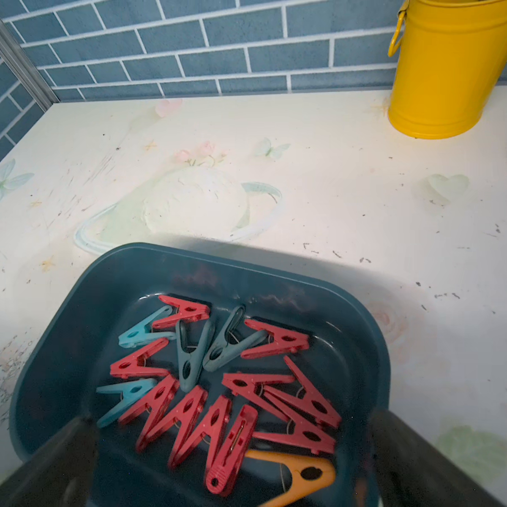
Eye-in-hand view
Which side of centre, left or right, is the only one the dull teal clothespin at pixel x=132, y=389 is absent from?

Right

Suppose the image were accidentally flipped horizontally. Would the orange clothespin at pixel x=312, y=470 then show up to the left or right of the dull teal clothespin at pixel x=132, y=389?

Left

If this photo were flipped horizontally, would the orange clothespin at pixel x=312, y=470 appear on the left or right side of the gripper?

Left

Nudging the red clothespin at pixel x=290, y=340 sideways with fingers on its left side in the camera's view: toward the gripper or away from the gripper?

Away from the gripper

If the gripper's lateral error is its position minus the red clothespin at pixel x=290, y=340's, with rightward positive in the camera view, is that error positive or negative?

Negative

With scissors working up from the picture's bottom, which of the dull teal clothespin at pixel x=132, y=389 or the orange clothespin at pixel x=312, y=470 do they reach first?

The orange clothespin

